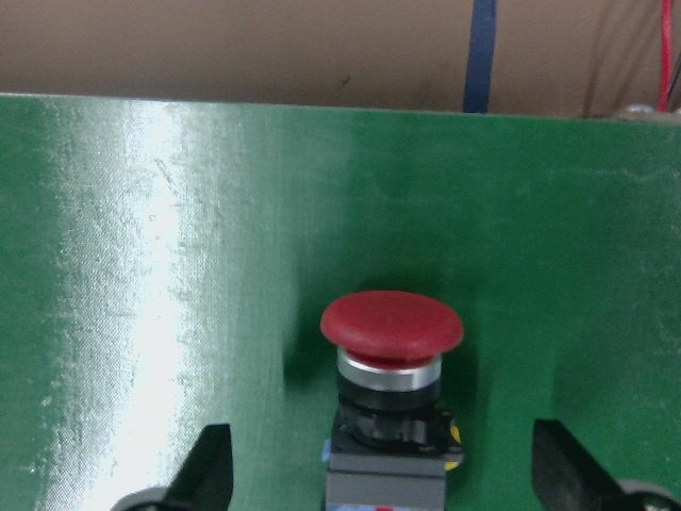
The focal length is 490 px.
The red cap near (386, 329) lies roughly 4.5 cm from the fingertips.
